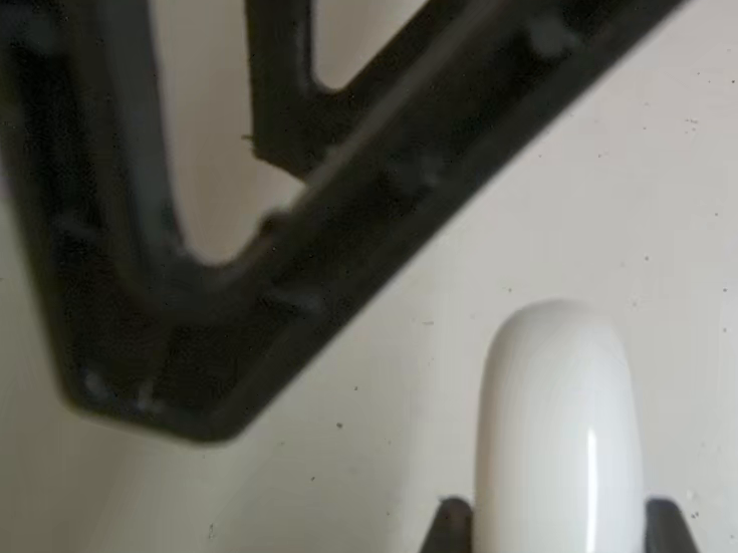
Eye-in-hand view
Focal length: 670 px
The camera sees the surface at x=734, y=151 at a depth of 22 cm.
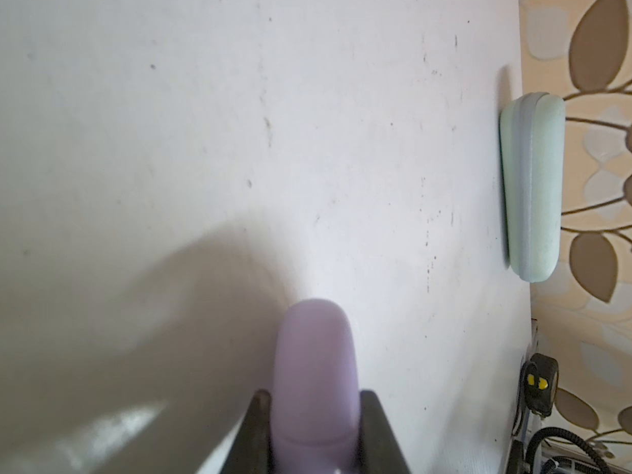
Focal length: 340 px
The camera sees the surface at x=427, y=108 at a depth of 19 cm.
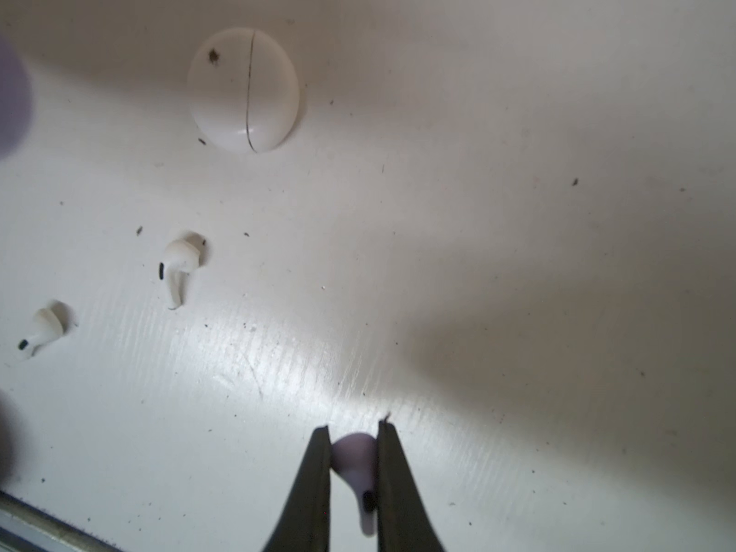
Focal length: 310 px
The camera sees the surface at x=145, y=59 at a depth of 15 cm.
